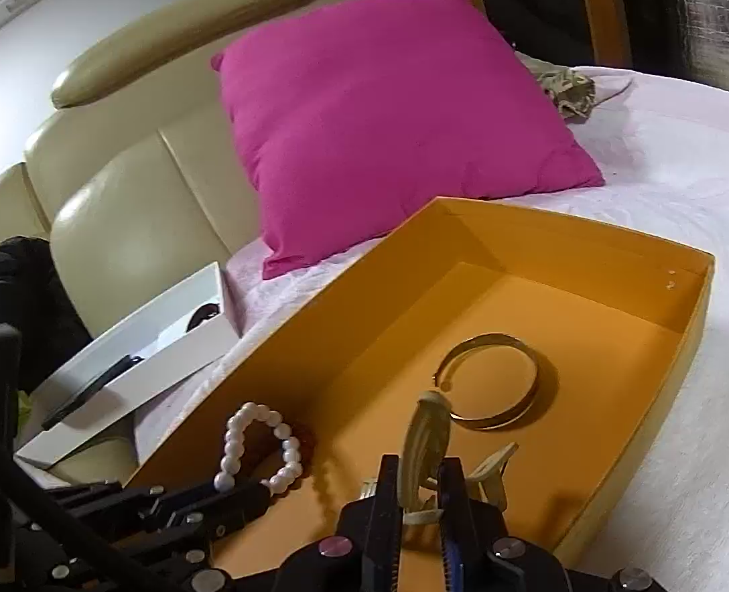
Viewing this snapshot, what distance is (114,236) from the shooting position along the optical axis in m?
0.48

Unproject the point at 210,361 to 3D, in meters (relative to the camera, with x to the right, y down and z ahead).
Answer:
(-0.150, 0.059, 0.376)

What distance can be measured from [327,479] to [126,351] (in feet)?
1.21

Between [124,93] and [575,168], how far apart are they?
68.6 cm

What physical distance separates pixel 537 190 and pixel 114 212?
0.53 metres

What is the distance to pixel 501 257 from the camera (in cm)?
28.6

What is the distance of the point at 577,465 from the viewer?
162 mm

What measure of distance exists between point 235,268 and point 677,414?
456mm

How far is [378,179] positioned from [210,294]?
23.7cm

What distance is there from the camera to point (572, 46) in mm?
689

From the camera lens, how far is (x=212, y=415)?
0.23 metres

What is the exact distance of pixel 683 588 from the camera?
9.6 centimetres

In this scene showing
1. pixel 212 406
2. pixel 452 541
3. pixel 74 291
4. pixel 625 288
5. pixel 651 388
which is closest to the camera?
pixel 452 541

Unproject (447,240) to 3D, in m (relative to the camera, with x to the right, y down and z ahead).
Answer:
(0.062, -0.043, 0.310)

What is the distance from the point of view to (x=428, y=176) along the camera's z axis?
397mm

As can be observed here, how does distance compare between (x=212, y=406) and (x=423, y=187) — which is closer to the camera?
(x=212, y=406)

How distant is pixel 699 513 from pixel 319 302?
9.62 inches

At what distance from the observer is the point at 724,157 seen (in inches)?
12.85

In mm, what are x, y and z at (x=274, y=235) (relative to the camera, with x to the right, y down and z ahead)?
(-96, -66, 431)

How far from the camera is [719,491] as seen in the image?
11.9cm

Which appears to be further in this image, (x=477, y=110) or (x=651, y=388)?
(x=477, y=110)

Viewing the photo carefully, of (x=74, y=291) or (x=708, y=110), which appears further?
(x=74, y=291)

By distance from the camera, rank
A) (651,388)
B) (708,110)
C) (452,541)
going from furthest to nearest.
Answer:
(708,110) → (651,388) → (452,541)
